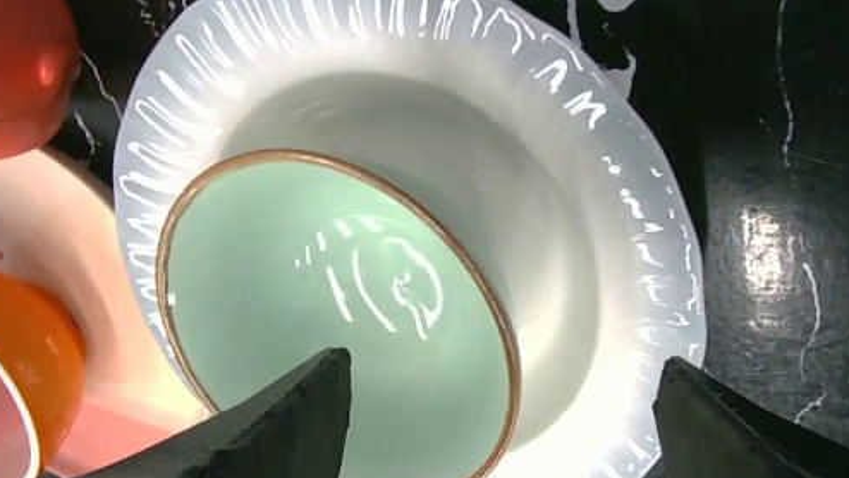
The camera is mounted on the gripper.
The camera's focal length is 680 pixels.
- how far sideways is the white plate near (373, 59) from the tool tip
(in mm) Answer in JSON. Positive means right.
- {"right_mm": -35}
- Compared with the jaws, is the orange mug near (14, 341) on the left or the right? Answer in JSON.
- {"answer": "left"}
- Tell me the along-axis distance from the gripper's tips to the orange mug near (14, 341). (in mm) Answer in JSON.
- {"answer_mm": 79}
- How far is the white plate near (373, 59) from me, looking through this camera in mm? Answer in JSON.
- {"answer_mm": 188}
